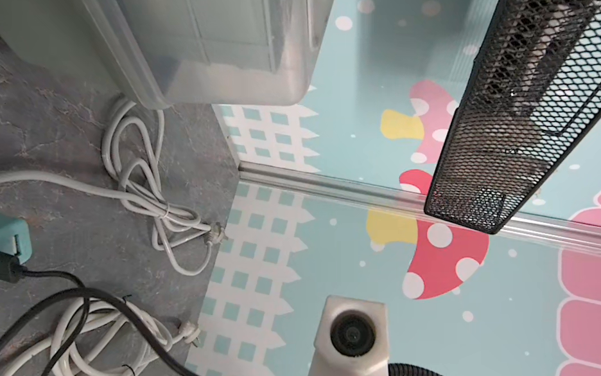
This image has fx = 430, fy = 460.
What distance is point (368, 331) from the camera at? Tell me briefly.
Answer:
0.229 metres, roughly.
Depth-wise, point (439, 81) or point (592, 112): which comes first? Tell me briefly.
Answer:
Closer: point (592, 112)
What depth does the camera see point (497, 123) at? Tell me briefly.
Answer:
Depth: 0.356 metres.
Has point (124, 174) got more than 0.3 metres of space between it and the camera?
Answer:
Yep
Camera distance of point (544, 86)? Answer in a sentence.
Answer:
Point (544, 86) sits about 0.306 metres away.
